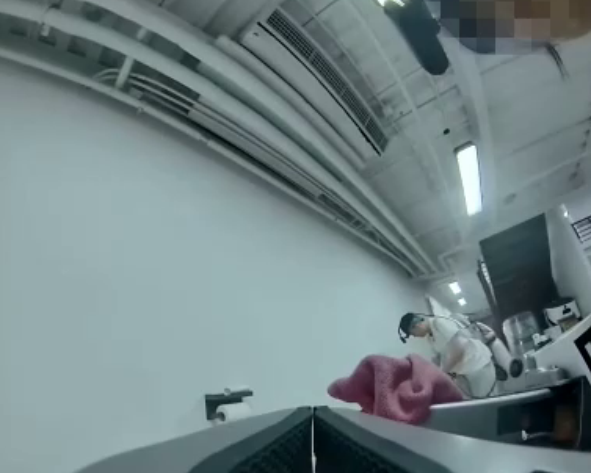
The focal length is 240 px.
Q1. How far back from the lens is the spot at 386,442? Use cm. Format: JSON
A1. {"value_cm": 5.5}

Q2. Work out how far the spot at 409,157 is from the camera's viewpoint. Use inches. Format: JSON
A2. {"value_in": 85.6}

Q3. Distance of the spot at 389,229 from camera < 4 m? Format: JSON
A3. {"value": true}

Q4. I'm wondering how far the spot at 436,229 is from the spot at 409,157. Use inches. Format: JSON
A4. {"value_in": 58.7}

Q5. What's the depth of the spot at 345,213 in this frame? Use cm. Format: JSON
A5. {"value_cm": 231.5}

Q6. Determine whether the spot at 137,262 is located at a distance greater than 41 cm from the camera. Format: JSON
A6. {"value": true}

